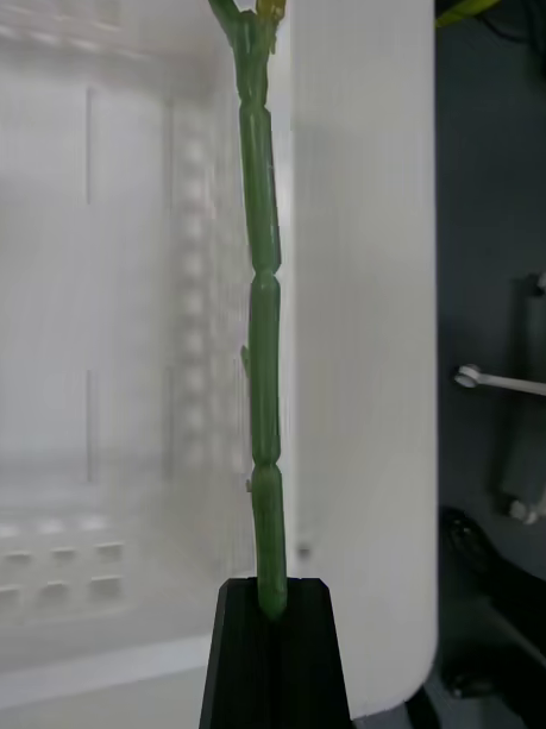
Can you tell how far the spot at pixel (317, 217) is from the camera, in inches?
~13.8 in
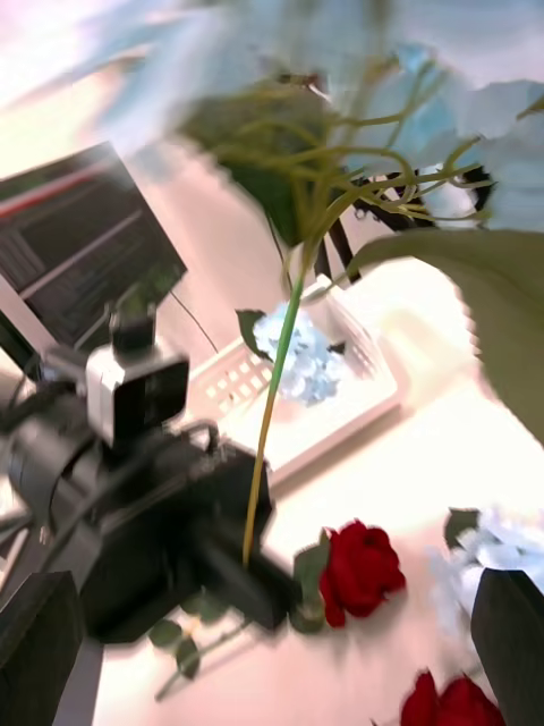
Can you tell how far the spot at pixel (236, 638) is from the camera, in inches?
~18.7 in
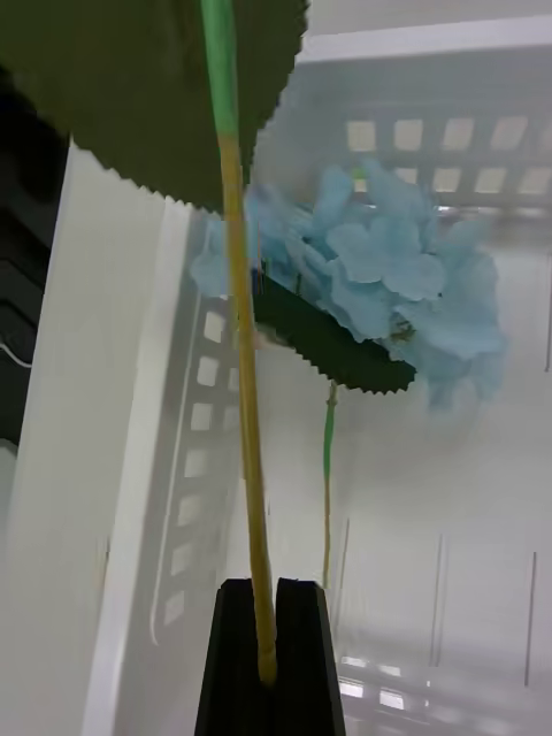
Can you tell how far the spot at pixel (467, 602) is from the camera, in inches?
~10.3 in
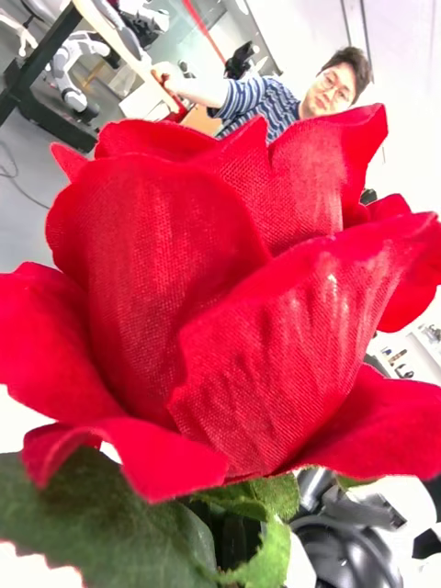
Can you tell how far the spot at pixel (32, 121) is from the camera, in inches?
~114.2 in
